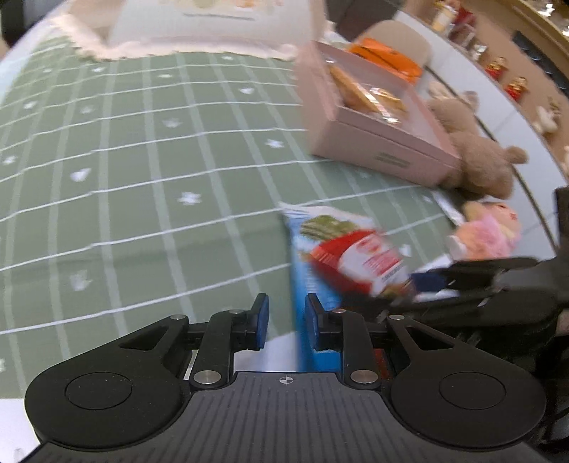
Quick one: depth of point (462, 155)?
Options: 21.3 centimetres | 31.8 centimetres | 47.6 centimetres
31.8 centimetres
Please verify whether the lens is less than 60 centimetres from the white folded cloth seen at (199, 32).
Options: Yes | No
Yes
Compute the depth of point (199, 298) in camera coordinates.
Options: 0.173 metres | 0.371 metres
0.173 metres
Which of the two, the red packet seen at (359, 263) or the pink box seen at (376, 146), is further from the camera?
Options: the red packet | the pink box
the pink box
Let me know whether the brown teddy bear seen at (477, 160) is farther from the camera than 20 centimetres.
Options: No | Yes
Yes
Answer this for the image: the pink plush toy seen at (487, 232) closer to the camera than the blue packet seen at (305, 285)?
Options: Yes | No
No
